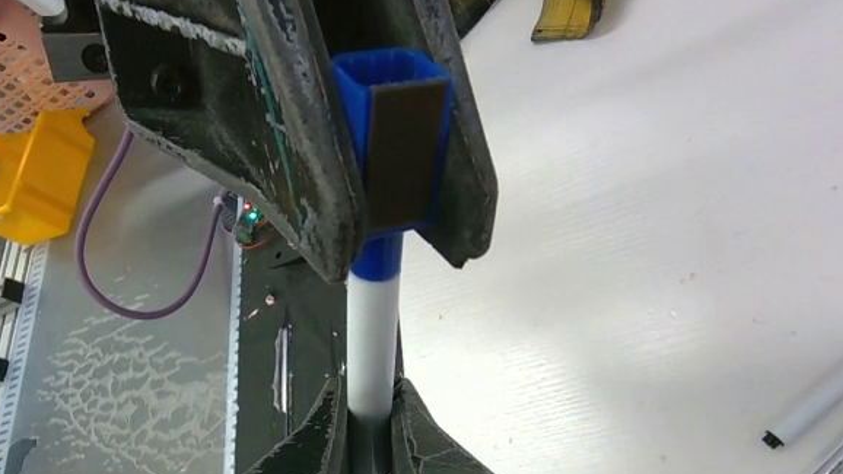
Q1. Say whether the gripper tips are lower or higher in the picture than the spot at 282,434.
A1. higher

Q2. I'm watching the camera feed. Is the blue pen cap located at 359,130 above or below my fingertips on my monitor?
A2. above

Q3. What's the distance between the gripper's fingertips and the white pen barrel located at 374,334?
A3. 5.0 centimetres

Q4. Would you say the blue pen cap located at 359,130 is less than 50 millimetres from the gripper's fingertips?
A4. no

